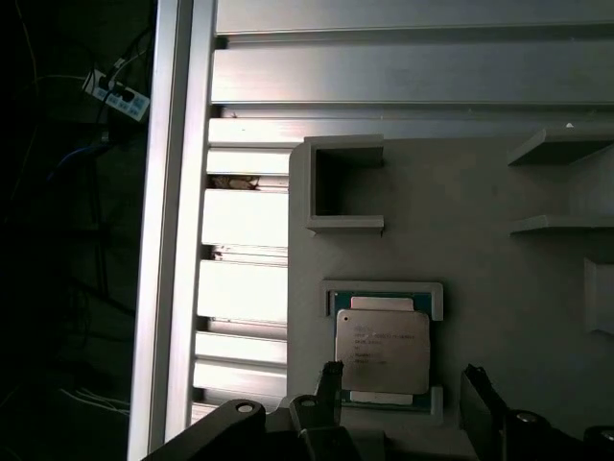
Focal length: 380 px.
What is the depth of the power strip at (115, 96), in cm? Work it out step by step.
Physical size ≈ 7.2 cm
Edges: (110, 106), (122, 84)
Size in pixels = √((122 - 110)² + (106 - 84)²) = 25 px
Distance from the camera = focal length · physical size / size in pixels = 380 · 7.2 / 25 = 109.4 cm
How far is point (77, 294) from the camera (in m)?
1.100
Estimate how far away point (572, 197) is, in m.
0.171
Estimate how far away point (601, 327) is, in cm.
16.3
